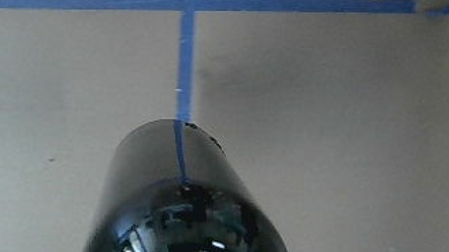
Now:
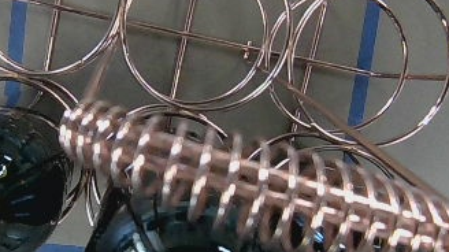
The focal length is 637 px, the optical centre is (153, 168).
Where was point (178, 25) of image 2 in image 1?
out of view
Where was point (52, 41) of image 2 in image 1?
out of view
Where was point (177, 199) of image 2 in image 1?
moved
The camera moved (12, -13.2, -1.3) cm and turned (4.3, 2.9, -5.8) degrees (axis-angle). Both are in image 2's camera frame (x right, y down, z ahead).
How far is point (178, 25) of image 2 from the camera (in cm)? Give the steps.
Same point in image 1: out of view, so can't triangulate
Estimated depth ~ 42.9 cm
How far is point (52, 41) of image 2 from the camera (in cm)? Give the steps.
Same point in image 1: out of view, so can't triangulate
Estimated depth ~ 42.5 cm
